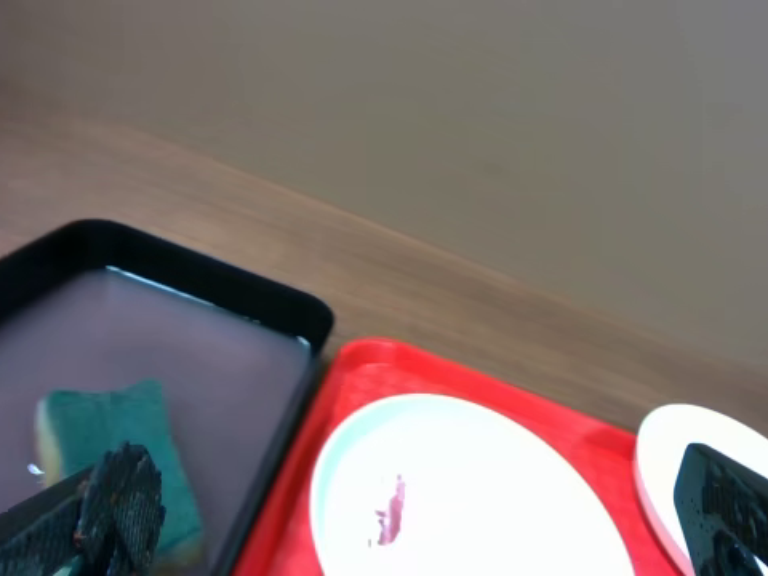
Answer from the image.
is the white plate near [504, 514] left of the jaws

no

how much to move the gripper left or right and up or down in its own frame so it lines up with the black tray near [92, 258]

It's 8.8 in left and 2.5 in down.

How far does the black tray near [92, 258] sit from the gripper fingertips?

About 13.5 in straight-line.

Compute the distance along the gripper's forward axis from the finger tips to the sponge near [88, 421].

The sponge near [88, 421] is 4.4 in ahead.

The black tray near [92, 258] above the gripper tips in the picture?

Yes.

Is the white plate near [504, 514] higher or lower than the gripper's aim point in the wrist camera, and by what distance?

I'd say 7.3 in down.

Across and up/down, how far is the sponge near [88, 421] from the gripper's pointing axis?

It's 5.8 in left and 3.3 in down in the gripper's frame.

